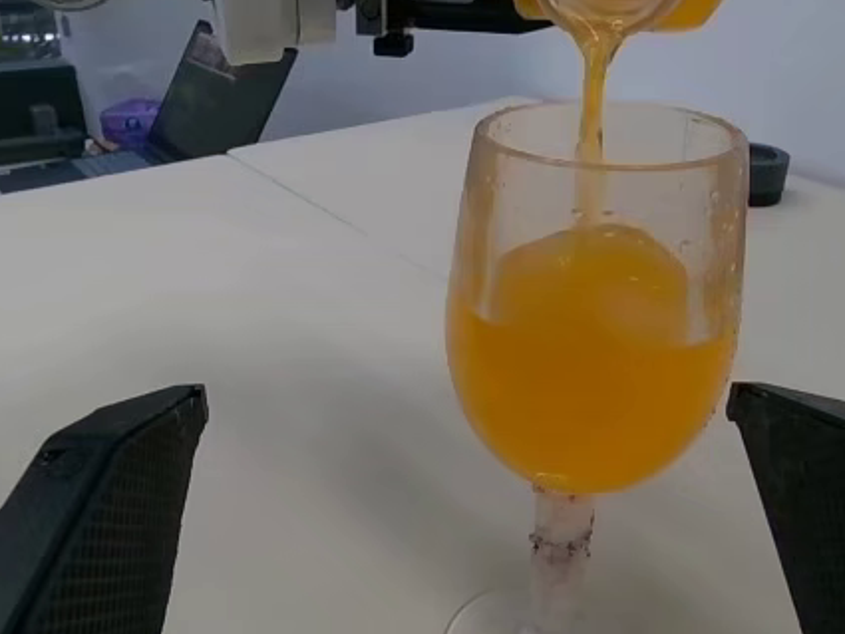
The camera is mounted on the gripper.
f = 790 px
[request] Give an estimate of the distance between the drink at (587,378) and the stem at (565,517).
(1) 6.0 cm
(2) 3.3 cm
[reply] (1)
